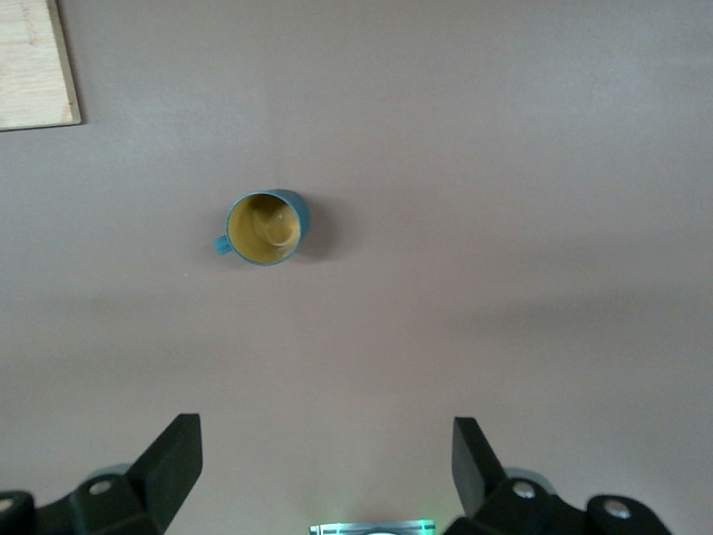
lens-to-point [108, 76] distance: 520 millimeters
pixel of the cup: [265, 229]
